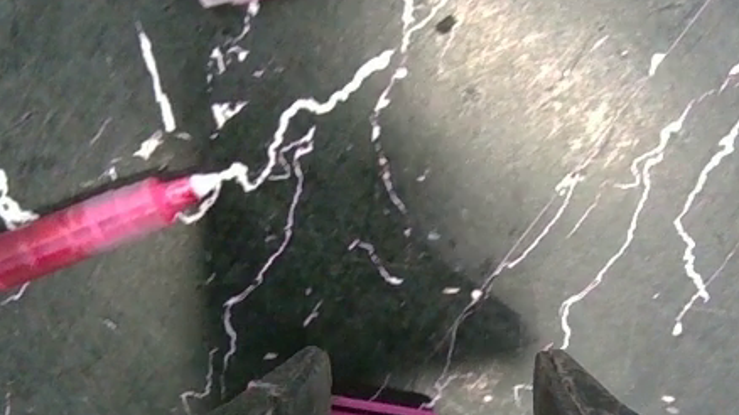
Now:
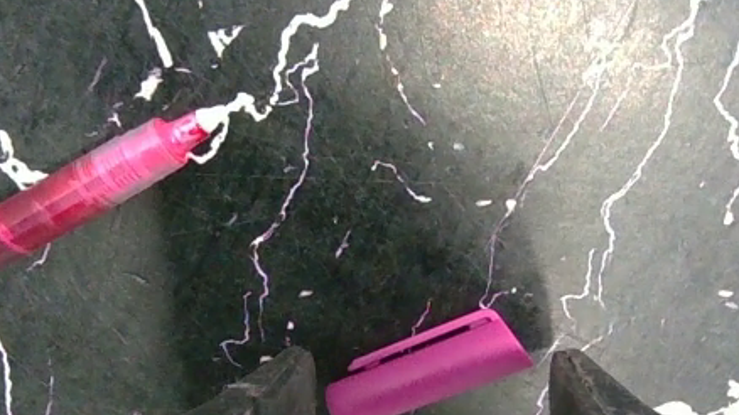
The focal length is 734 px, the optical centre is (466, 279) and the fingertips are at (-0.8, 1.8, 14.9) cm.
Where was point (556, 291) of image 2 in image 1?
[509, 380]
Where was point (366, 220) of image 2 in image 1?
[338, 294]
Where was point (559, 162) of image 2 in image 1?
[526, 261]
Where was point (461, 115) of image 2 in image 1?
[440, 208]
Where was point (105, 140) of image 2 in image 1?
[99, 192]
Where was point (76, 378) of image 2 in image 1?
[32, 413]
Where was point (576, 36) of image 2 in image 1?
[554, 149]
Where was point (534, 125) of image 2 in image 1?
[506, 225]
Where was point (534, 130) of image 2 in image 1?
[505, 229]
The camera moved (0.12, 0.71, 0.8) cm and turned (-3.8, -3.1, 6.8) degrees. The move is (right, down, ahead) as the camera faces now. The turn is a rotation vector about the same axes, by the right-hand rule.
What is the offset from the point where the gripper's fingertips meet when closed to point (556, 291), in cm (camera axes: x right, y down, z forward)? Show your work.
Same point in image 1: (509, 380)
Lens distortion: small
Corrected for the turn = (509, 380) rotated by (3.8, 3.1, -6.8) degrees = (557, 323)
Disparity in y = 323 - 291 = 32 px
Pixels from centre = 323 - 279 = 44 px
Depth = (focal length * move down - pixels from centre * move ahead) / disparity = (734 * 0.71 - 44 * 0.8) / 32 = (521.14 - 35.2) / 32 = 485.94 / 32 = 15.2 cm
Right of the camera = (x - centre x) * depth / focal length = (556 - 466) * 15.2 / 734 = 1.9 cm
Down from the camera = (y - centre y) * depth / focal length = (291 - 279) * 15.2 / 734 = 0.2 cm
Offset = (right, down, depth) - fingertips = (1.9, 0.2, 15.2) - (-0.8, 1.8, 14.9) = (2.7, -1.6, 0.3) cm
Would the fingertips close on that exact spot? maybe
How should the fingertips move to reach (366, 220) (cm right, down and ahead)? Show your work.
Same point in image 1: (338, 294)
Lens distortion: small
Corrected for the turn = (338, 294) rotated by (3.8, 3.1, -6.8) degrees = (378, 258)
Disparity in y = 258 - 220 = 38 px
Pixels from centre = 258 - 279 = -21 px
Depth = (focal length * move down - pixels from centre * move ahead) / disparity = (734 * 0.71 - (-21) * 0.8) / 38 = (521.14 - (-16.8)) / 38 = 537.94 / 38 = 14.2 cm
Right of the camera = (x - centre x) * depth / focal length = (366 - 466) * 14.2 / 734 = -1.9 cm
Down from the camera = (y - centre y) * depth / focal length = (220 - 279) * 14.2 / 734 = -1.1 cm
Offset = (right, down, depth) - fingertips = (-1.9, -1.1, 14.2) - (-0.8, 1.8, 14.9) = (-1.1, -2.9, -0.7) cm
Would the fingertips close on that exact spot? no
